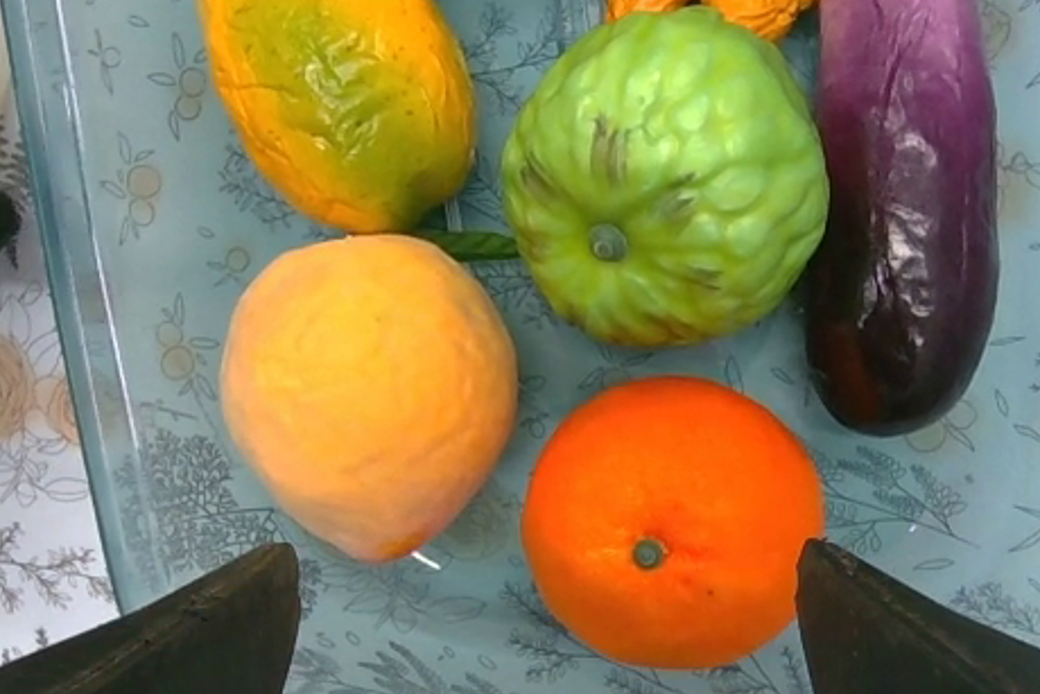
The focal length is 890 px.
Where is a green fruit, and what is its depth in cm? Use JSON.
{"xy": [668, 191], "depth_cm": 17.7}
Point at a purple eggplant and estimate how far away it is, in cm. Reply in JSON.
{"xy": [903, 270], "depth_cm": 20.2}
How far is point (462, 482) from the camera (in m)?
0.22
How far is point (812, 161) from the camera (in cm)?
18.6
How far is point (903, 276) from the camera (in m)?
0.20
